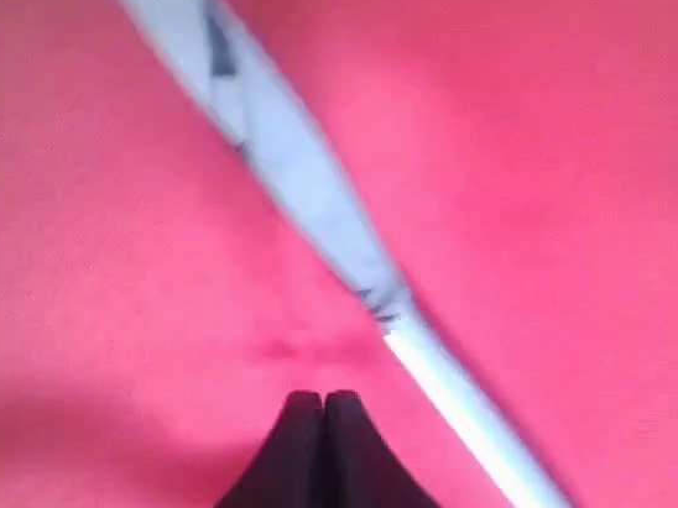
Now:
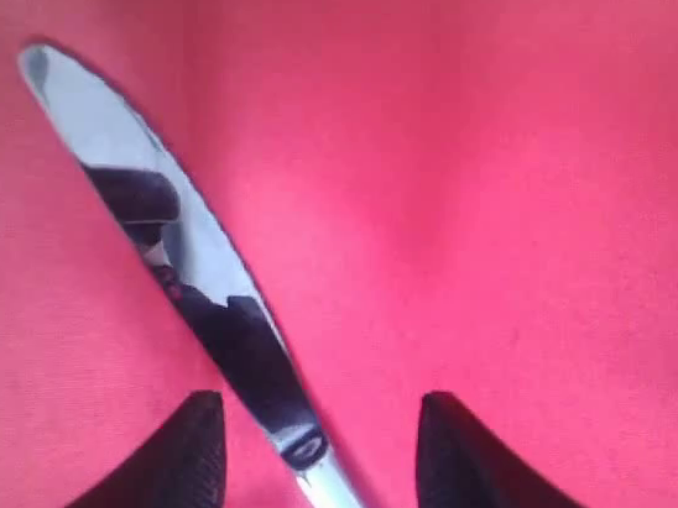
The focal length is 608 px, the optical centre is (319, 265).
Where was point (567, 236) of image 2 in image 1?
[621, 71]
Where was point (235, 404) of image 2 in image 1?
[320, 263]
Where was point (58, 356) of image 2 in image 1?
[163, 231]
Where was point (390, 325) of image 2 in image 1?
[454, 178]
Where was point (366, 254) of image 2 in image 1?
[424, 110]
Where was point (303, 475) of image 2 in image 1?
[385, 326]
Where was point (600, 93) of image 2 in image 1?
out of view
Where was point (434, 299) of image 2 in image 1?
[494, 148]
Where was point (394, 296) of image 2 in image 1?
[454, 149]
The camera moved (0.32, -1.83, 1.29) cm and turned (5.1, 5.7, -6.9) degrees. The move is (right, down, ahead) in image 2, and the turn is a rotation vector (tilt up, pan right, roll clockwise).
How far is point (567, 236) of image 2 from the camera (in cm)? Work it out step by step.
Same point in image 1: (621, 71)
Lens distortion: small
Corrected for the turn = (621, 71) rotated by (-5.1, -5.7, 6.9) degrees = (560, 167)
Shift in y = 167 - 236 = -69 px
Pixels from centre = 167 - 265 = -98 px
Depth = (focal length * move down - pixels from centre * move ahead) / shift = (608 * (-1.83) - (-98) * 1.29) / (-69) = (-1112.64 - (-126.42)) / (-69) = -986.22 / (-69) = 14.3 cm
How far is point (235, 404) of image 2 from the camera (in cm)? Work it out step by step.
Same point in image 1: (320, 263)
Lens distortion: small
Corrected for the turn = (320, 263) rotated by (-5.1, -5.7, 6.9) degrees = (256, 314)
Shift in y = 314 - 404 = -90 px
Pixels from centre = 314 - 265 = 49 px
Depth = (focal length * move down - pixels from centre * move ahead) / shift = (608 * (-1.83) - 49 * 1.29) / (-90) = (-1112.64 - 63.21) / (-90) = -1175.85 / (-90) = 13.1 cm
